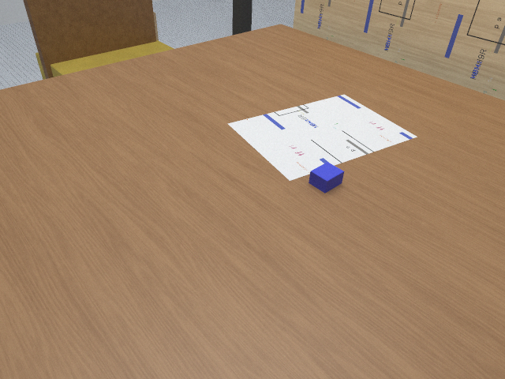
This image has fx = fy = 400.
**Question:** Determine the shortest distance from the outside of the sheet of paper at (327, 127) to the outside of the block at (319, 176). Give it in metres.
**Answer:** 0.01 meters.

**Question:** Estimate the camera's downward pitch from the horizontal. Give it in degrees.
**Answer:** 38°.

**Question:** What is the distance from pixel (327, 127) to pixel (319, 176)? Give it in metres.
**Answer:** 0.20 meters.

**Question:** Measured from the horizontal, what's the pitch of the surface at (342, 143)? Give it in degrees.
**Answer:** 0°.

